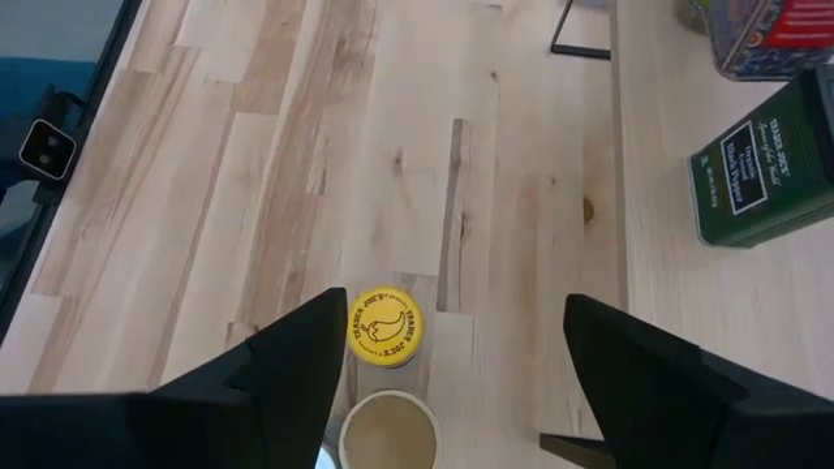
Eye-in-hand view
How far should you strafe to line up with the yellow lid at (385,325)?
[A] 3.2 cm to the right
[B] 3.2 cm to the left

[B] 3.2 cm to the left

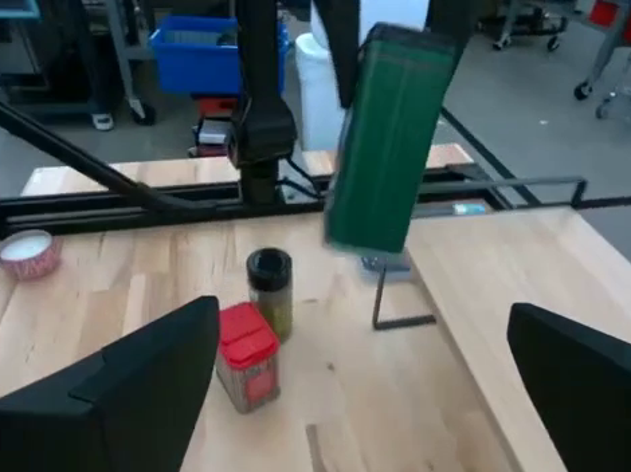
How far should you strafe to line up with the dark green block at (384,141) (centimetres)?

1.1 cm to the right

